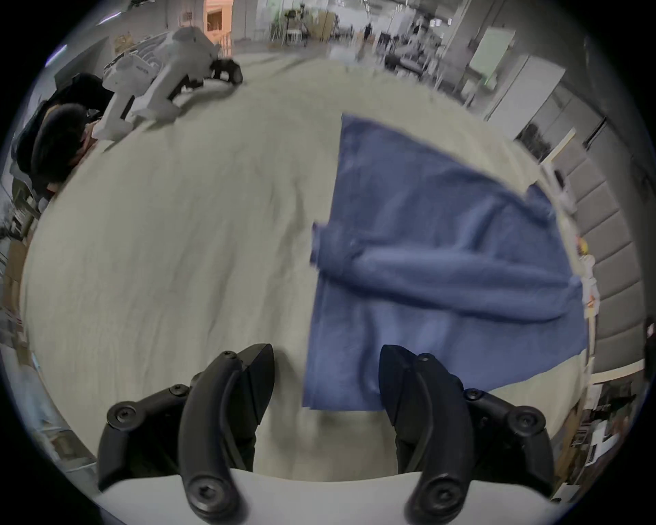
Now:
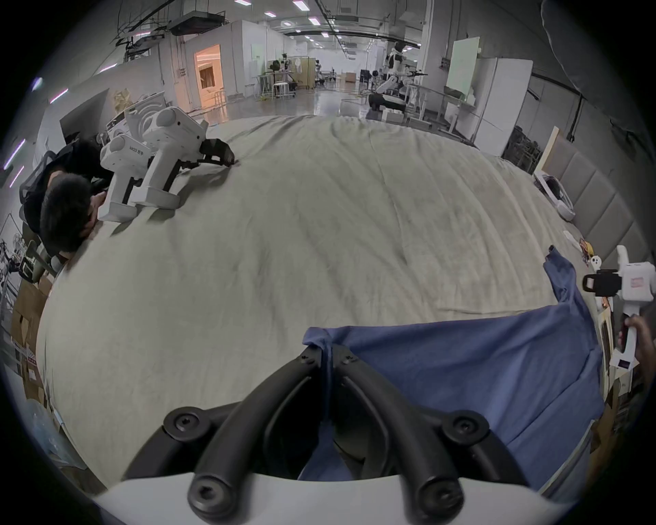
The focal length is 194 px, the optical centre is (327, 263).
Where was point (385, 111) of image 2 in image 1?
[401, 72]
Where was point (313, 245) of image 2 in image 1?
[320, 145]
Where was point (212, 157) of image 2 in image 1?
[221, 73]
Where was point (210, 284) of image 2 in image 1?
[206, 172]
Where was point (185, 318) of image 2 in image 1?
[171, 205]
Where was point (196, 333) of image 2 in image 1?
[182, 217]
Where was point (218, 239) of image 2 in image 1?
[220, 136]
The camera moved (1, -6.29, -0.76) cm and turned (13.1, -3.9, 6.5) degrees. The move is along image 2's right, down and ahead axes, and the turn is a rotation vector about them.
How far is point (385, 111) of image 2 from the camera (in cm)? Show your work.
Same point in image 1: (401, 72)
Lens distortion: too large to triangulate
Estimated depth: about 234.2 cm
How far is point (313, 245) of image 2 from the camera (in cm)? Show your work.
Same point in image 1: (320, 145)
Lens distortion: too large to triangulate
Estimated depth: about 22.4 cm
